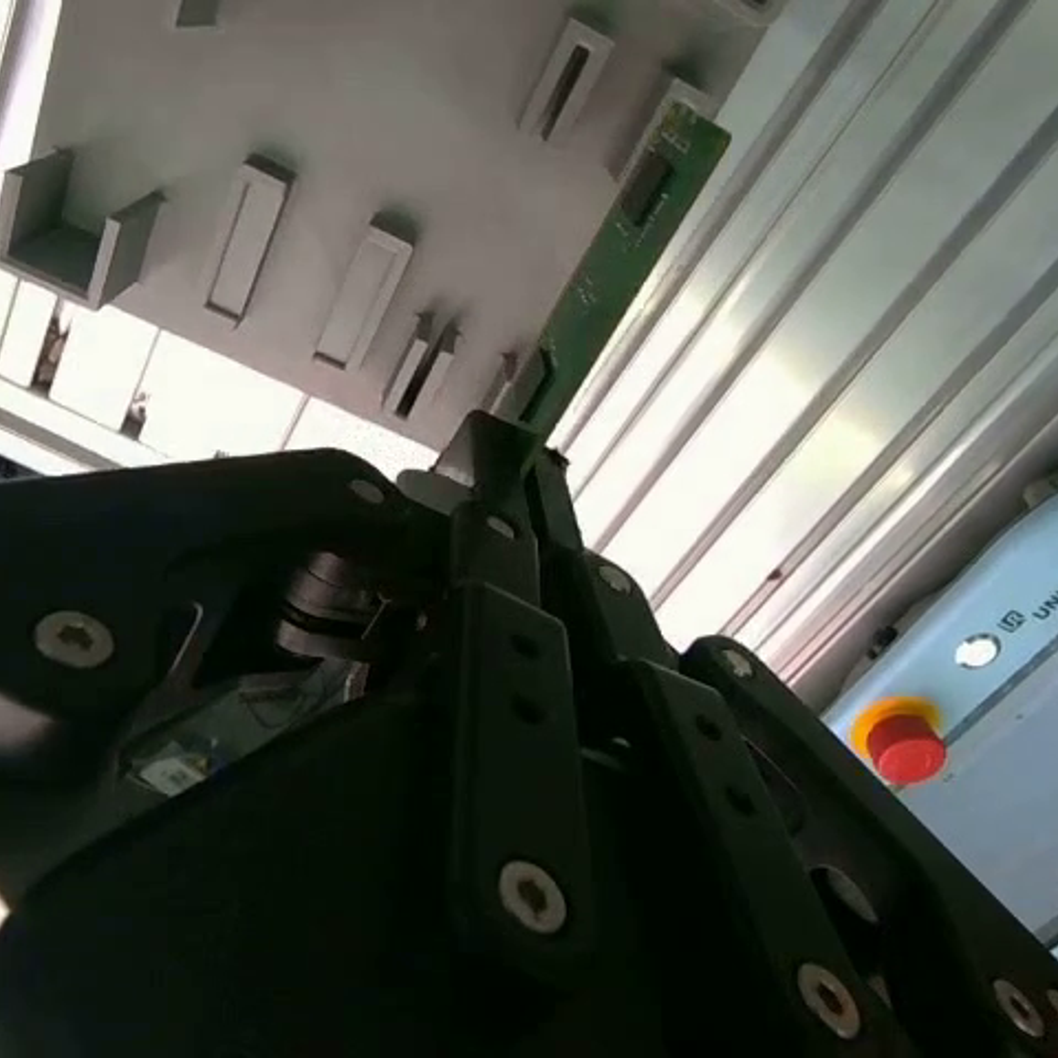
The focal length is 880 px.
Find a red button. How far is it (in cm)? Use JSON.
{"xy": [902, 743], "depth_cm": 35.9}
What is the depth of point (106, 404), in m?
0.360
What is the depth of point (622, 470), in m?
0.366
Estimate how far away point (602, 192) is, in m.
0.301
